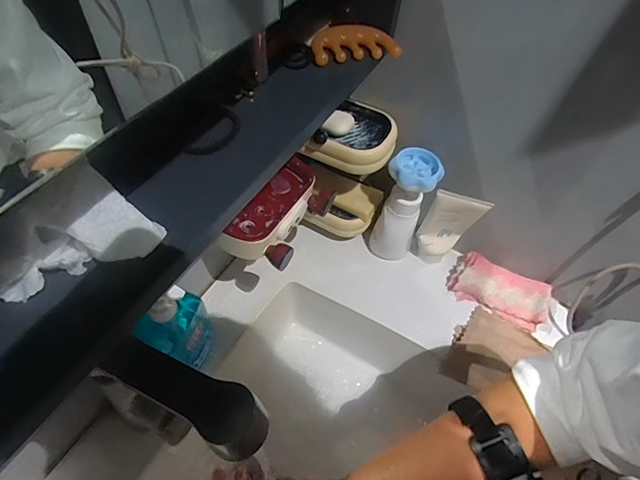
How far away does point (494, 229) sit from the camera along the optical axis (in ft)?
2.043

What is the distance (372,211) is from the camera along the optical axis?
2.067ft

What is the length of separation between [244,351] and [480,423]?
0.356 meters

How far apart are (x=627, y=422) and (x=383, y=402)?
41.3cm

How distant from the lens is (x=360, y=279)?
0.651m

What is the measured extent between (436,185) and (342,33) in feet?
0.748

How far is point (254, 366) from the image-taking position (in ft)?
2.008

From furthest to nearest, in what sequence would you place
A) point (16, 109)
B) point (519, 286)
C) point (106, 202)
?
point (519, 286) → point (16, 109) → point (106, 202)

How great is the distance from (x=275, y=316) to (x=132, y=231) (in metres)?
0.444

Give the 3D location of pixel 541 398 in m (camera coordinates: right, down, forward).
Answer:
(0.181, 0.130, 0.334)

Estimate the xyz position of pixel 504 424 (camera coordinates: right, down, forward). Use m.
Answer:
(0.154, 0.155, 0.341)

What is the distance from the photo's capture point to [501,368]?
1.876ft

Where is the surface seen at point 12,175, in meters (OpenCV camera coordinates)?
(-0.373, -0.079, 0.497)

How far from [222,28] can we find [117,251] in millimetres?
488

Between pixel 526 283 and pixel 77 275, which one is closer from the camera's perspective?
pixel 77 275

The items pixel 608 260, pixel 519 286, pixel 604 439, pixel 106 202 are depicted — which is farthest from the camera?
pixel 519 286

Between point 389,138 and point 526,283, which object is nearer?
point 389,138

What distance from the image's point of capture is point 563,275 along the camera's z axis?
24.56 inches

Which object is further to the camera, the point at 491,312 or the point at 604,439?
the point at 491,312

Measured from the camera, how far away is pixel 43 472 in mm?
466

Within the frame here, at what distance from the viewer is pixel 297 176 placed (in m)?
0.542

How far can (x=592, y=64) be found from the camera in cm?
50.8

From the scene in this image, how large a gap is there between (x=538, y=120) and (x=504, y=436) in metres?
0.467
